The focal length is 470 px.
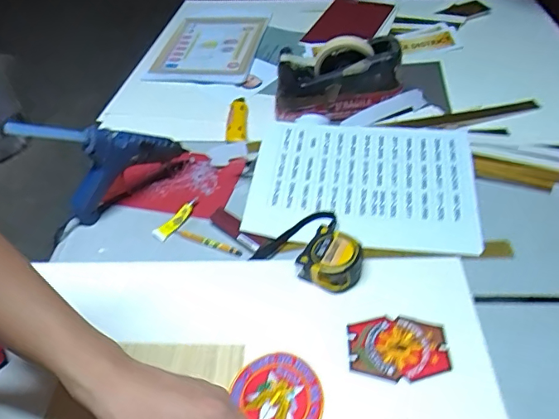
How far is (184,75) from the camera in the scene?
92.8cm

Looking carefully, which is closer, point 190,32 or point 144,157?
point 144,157

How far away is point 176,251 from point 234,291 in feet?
0.310

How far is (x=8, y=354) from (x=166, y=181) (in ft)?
1.035

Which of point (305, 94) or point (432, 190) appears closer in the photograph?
point (432, 190)

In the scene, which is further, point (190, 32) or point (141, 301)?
point (190, 32)

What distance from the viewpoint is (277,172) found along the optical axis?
67.7 cm

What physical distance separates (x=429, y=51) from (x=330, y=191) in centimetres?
45.7

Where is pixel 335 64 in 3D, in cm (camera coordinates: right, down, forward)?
(8.7, -22.6, 73.3)

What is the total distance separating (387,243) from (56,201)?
1.836 metres

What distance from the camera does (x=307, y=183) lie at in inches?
26.25

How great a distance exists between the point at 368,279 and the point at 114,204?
379 mm

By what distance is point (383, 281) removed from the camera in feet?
1.876

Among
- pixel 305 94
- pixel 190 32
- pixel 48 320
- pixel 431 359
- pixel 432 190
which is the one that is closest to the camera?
pixel 48 320

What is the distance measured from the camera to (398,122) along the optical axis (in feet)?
2.441

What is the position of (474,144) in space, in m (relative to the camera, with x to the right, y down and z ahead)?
(0.289, -0.096, 0.704)

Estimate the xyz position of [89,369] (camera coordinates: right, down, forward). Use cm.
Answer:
(-13.7, 11.5, 33.5)

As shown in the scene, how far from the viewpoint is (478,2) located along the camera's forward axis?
40.07 inches

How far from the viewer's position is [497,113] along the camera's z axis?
0.753m

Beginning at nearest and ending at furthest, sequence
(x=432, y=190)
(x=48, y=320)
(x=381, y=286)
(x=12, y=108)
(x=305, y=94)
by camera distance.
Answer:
(x=48, y=320), (x=381, y=286), (x=432, y=190), (x=305, y=94), (x=12, y=108)

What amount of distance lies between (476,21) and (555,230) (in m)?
0.514

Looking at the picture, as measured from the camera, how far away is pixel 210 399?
34.1 cm

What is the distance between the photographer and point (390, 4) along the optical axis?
110.4 centimetres
